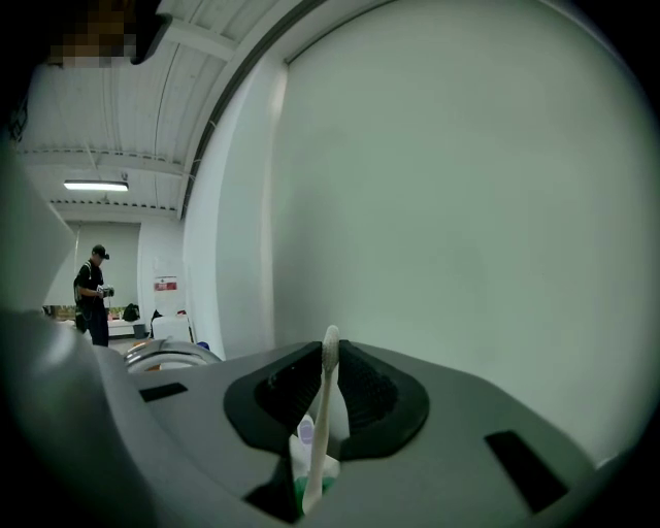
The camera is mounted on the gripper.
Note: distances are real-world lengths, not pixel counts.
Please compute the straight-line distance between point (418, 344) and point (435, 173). ~26.7 cm
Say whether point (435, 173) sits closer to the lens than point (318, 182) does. Yes
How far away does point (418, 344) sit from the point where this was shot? 20.8 cm, roughly.
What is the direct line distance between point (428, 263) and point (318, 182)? Just about 29.3 cm.
